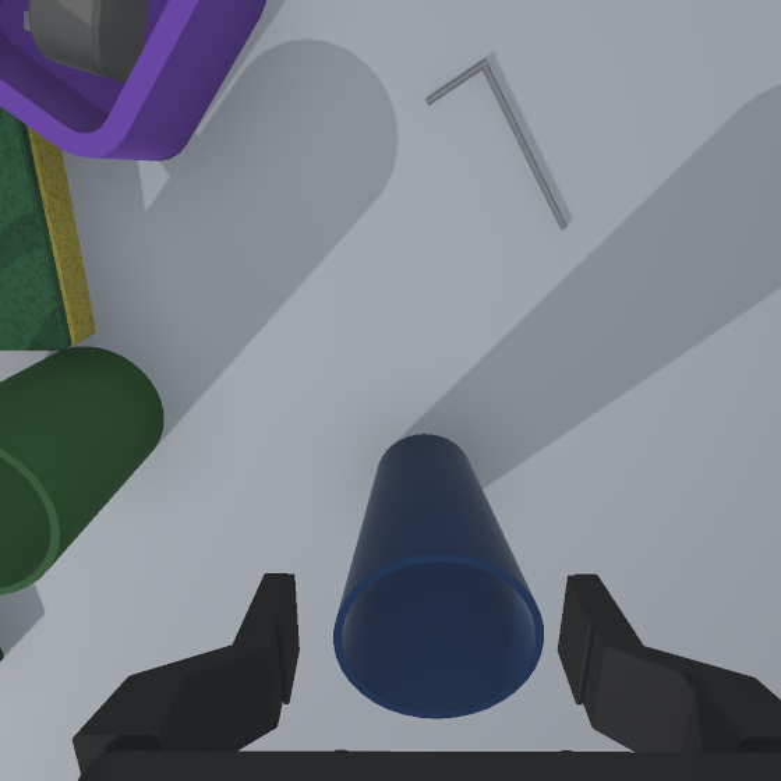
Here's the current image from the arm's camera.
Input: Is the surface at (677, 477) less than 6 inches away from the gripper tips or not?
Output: No
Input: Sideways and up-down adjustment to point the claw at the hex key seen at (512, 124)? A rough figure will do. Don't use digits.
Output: Right by two inches, then up by five inches
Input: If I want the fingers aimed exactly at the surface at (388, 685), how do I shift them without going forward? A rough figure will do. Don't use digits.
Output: Left by zero inches, then down by three inches
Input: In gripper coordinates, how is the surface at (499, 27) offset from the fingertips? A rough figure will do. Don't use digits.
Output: Right by one inch, then up by six inches, then forward by six inches
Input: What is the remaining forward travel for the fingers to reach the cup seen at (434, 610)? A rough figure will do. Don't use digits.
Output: Four inches
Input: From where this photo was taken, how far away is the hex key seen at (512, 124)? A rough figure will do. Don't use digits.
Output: Nine inches
